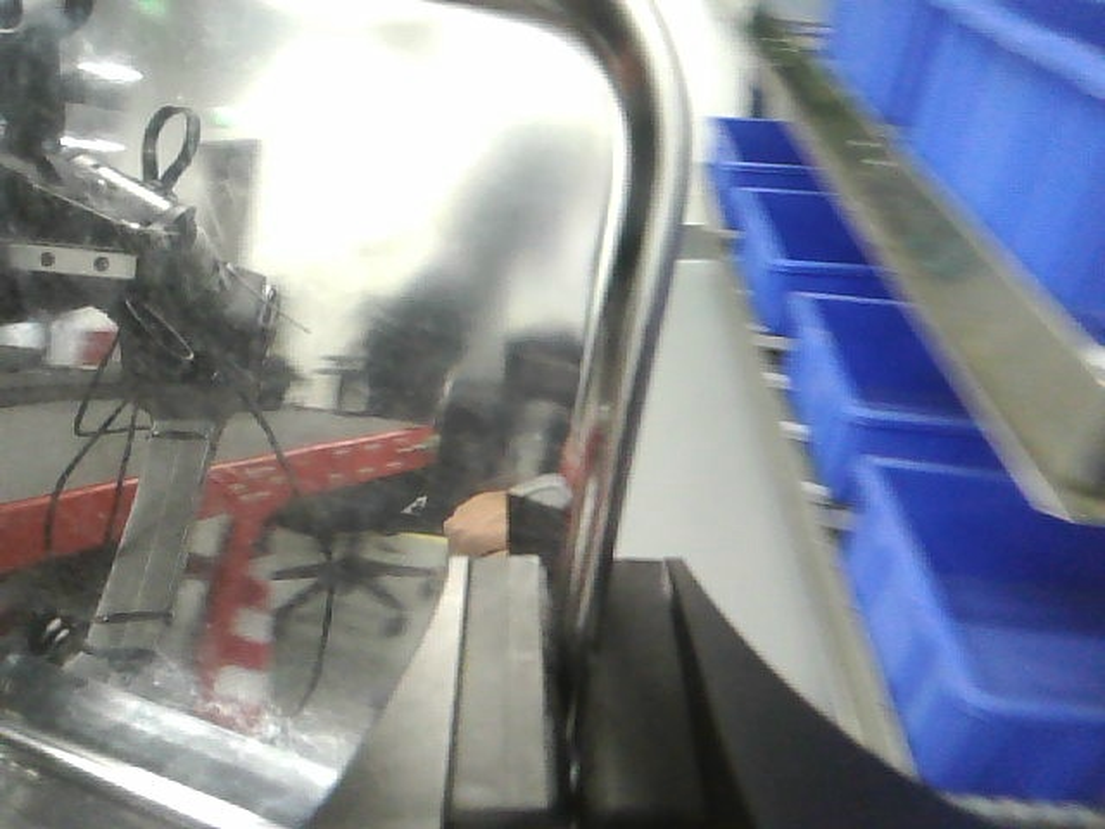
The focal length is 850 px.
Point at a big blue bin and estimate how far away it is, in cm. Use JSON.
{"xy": [979, 591], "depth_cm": 96.2}
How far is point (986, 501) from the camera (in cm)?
93.6
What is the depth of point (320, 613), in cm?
17.4
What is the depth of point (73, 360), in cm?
22.9
